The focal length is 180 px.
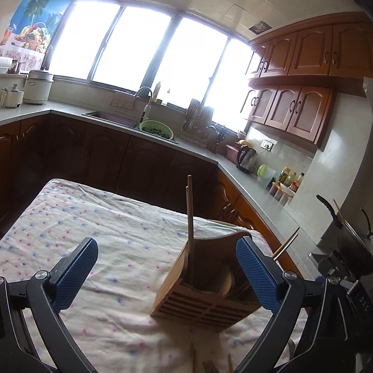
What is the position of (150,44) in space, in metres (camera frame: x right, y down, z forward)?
(-0.344, -1.603, 1.488)

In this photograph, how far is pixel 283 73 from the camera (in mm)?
1023

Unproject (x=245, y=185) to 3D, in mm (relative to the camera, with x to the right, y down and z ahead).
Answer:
(381, -7, 1101)

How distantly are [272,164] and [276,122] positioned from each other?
0.445 metres

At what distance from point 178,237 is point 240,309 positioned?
0.274 metres

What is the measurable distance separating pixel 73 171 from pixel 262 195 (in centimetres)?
142.1

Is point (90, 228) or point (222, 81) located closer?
point (90, 228)

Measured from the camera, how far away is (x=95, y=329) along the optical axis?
0.168 meters

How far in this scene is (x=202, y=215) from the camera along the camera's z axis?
1380 mm

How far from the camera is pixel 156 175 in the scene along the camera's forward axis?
1.373 m

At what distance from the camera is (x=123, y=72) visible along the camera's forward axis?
1.586 metres

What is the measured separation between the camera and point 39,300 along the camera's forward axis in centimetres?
4.0

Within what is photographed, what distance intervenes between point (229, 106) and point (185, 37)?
1.001 meters

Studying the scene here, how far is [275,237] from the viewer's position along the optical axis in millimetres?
684

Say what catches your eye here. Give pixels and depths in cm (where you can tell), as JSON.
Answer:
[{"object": "utensil holder", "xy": [203, 298], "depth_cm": 20.2}, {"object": "cabinets", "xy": [314, 54]}, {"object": "chopsticks", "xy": [189, 212]}, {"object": "table", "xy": [105, 229], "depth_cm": 36.5}, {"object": "colander", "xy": [156, 130]}]

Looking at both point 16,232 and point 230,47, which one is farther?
point 230,47

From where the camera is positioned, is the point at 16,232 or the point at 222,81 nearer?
the point at 16,232

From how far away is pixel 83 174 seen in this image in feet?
4.125
